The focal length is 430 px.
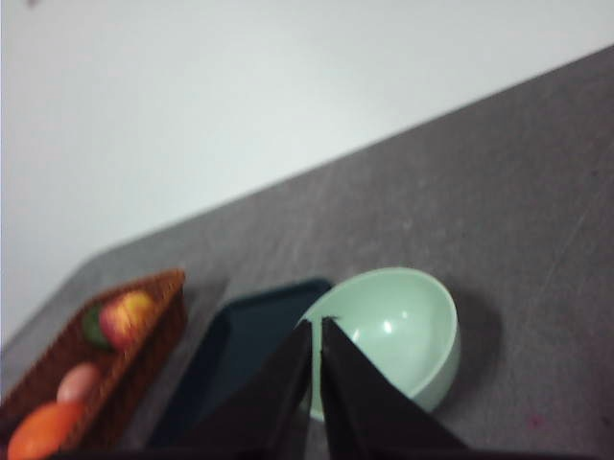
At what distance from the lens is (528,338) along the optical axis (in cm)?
31.6

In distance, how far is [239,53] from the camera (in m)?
0.701

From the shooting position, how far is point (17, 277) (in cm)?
109.3

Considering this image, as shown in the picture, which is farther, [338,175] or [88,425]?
[338,175]

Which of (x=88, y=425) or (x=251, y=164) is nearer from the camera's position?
(x=88, y=425)

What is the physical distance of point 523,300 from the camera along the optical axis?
0.344 meters

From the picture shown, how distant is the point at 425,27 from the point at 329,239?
341 mm

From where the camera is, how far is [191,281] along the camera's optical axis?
0.674 meters

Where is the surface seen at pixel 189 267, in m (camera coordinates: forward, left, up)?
(0.719, 0.208, -0.065)

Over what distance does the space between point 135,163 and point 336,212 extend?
477 millimetres

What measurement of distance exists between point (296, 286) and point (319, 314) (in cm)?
12.3

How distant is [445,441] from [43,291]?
1.236 meters

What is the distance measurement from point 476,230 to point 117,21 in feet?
2.132

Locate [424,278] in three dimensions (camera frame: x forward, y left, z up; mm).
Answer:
(341, -86, -39)

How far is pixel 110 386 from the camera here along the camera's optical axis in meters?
0.427

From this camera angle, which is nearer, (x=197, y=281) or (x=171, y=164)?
(x=197, y=281)

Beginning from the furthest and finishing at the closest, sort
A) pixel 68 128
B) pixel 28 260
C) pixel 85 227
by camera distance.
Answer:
1. pixel 28 260
2. pixel 85 227
3. pixel 68 128

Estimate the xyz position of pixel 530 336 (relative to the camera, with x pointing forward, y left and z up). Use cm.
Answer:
(31.7, -15.6, -7.9)

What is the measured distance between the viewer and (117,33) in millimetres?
721

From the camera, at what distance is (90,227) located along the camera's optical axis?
39.50 inches

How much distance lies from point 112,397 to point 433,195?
419 mm

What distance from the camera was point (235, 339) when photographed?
0.490 meters

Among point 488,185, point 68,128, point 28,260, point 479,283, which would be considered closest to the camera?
point 479,283
